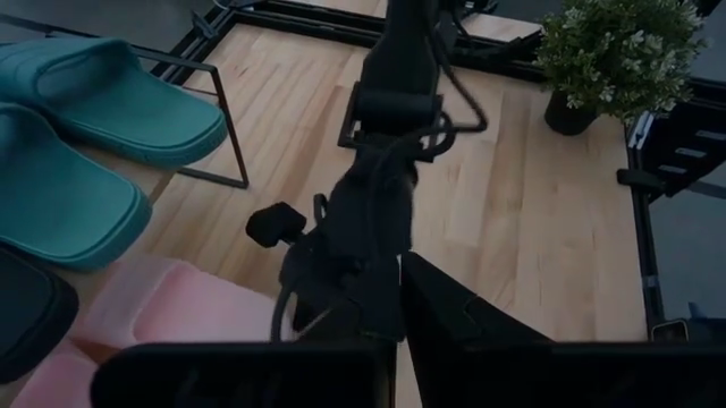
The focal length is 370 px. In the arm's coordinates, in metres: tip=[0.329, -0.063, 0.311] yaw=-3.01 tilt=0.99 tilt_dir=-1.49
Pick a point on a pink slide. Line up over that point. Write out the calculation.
Pink slide: at (165, 302)
Spot straight below the gripper: below the image
Gap right in the image ≈ -0.222 m
Gap up in the image ≈ 0.113 m
Image right, in the arm's axes = (cos(yaw), sin(yaw)) = (cos(-3.01), sin(-3.01)) = (-0.991, -0.131)
Image up, in the arm's axes = (-sin(yaw), cos(yaw)) = (0.131, -0.991)
Move = gap right × image right + gap up × image up = -0.222 × (-0.991, -0.131) + 0.113 × (0.131, -0.991) = (0.235, -0.083) m
Target = tip + move = (0.329, -0.063) + (0.235, -0.083) = (0.564, -0.146) m
Distance to move = √(0.235² + (-0.083)²) = 0.249 m
Lined up already (within 0.02 m)? 0.249 ≥ 0.02, so no
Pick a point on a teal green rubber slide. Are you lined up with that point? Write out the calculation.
Teal green rubber slide: at (76, 210)
Spot straight below the gripper: below the image
Gap right in the image ≈ -0.219 m
Gap up in the image ≈ 0.112 m
Image right, in the arm's axes = (cos(yaw), sin(yaw)) = (cos(-3.01), sin(-3.01)) = (-0.991, -0.131)
Image up, in the arm's axes = (-sin(yaw), cos(yaw)) = (0.131, -0.991)
Move = gap right × image right + gap up × image up = -0.219 × (-0.991, -0.131) + 0.112 × (0.131, -0.991) = (0.232, -0.082) m
Target = tip + move = (0.329, -0.063) + (0.232, -0.082) = (0.561, -0.145) m
Distance to move = √(0.232² + (-0.082)²) = 0.246 m
Lined up (within 0.02 m)? 0.246 ≥ 0.02, so no
